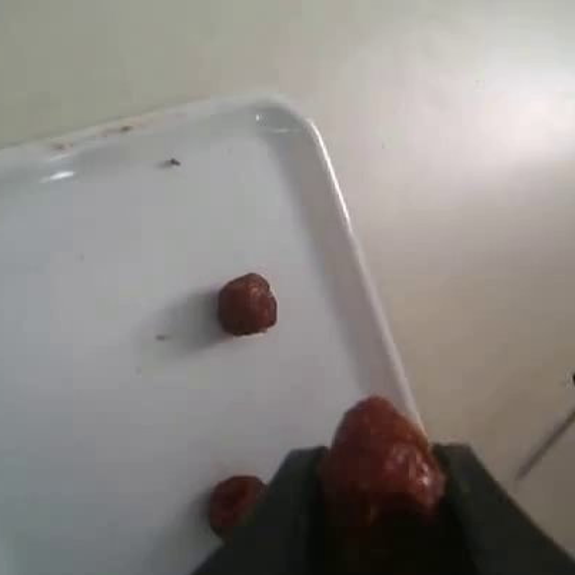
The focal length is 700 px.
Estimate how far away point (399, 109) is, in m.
0.36
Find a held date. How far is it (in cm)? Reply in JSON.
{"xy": [379, 508], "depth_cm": 10.0}
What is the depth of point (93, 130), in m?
0.25
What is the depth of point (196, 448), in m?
0.27
